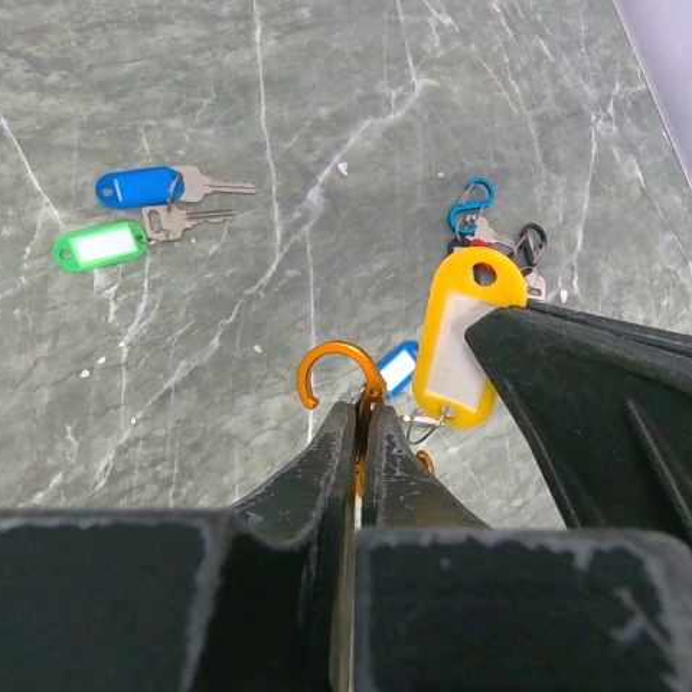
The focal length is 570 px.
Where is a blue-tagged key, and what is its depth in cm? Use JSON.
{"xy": [154, 186], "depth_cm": 32.9}
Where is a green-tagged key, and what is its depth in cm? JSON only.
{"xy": [100, 245], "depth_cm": 31.4}
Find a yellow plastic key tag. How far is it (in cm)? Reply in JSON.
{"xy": [453, 389], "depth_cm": 14.1}
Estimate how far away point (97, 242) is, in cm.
31.4
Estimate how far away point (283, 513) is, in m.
0.078
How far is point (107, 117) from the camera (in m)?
0.333
